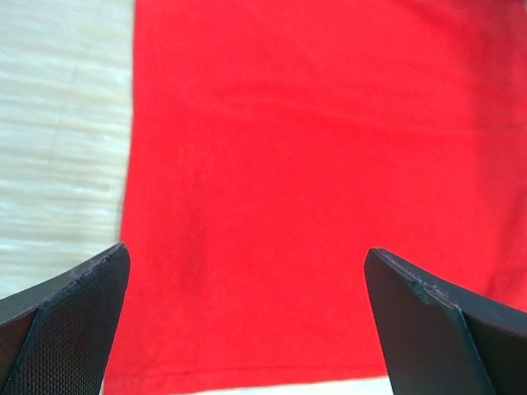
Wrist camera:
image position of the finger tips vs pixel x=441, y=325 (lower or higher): Higher.
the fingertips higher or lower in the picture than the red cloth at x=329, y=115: Lower.
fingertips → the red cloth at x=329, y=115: 315 millimeters.
